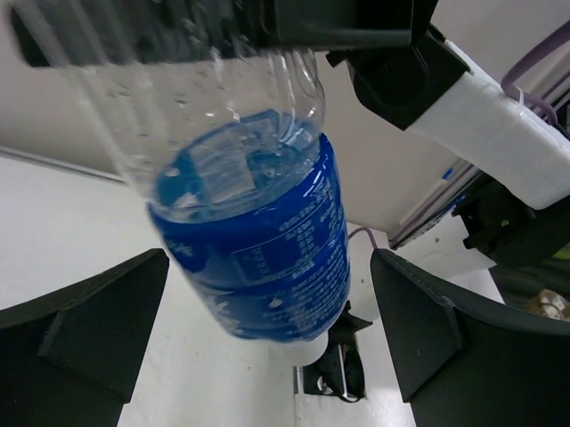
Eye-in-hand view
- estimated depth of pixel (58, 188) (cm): 59.6
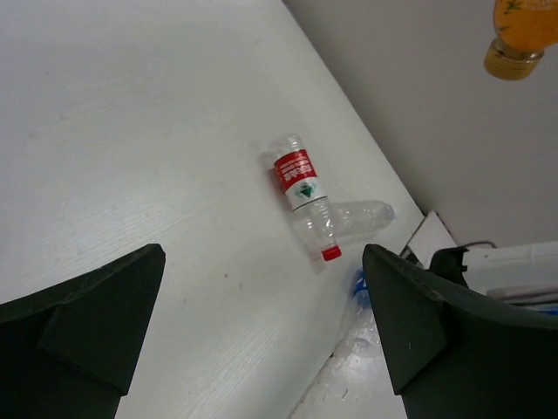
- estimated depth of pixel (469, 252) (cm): 59.4
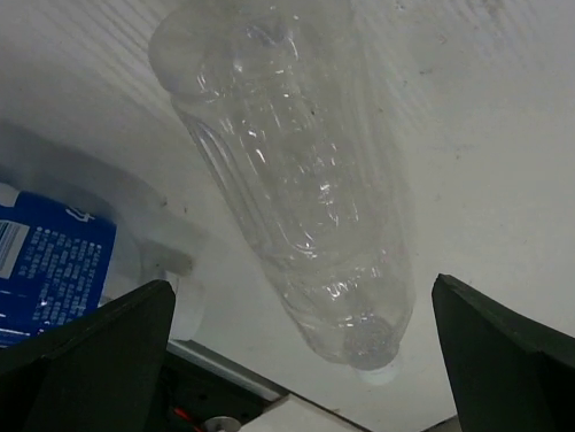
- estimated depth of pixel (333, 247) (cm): 24.9
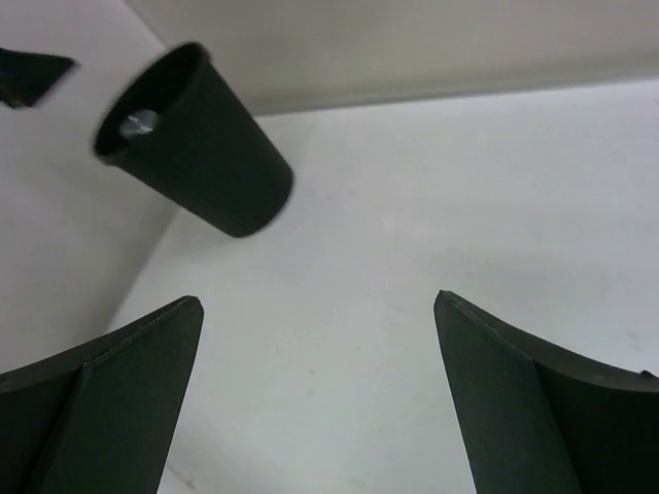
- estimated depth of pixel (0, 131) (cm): 71.3
